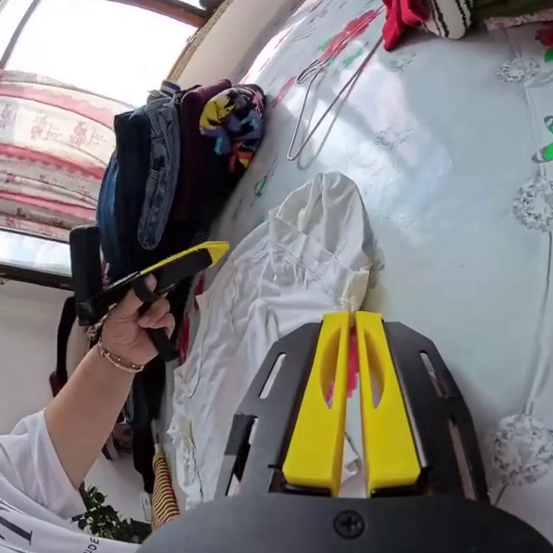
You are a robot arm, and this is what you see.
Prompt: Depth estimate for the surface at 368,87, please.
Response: Approx. 20.9 centimetres

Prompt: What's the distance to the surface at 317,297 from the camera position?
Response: Approx. 18.0 centimetres

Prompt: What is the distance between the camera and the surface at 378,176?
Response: Approx. 16.4 centimetres

